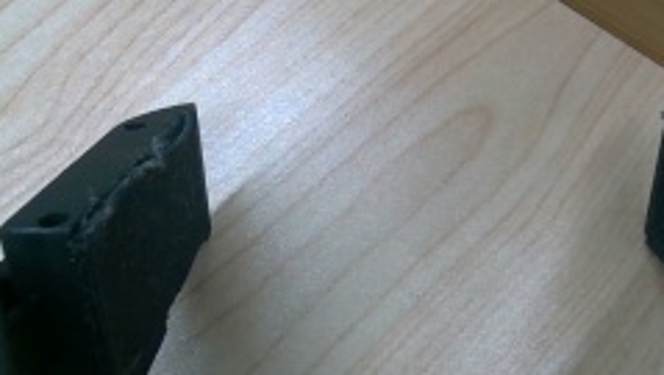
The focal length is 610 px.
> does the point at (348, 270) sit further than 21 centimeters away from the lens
No
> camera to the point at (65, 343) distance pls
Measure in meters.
0.067 meters
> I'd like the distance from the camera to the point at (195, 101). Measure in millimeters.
113 millimeters
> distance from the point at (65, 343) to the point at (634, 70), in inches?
4.0 inches
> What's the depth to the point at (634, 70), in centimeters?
10.9 centimeters
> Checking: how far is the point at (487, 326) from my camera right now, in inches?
3.7 inches
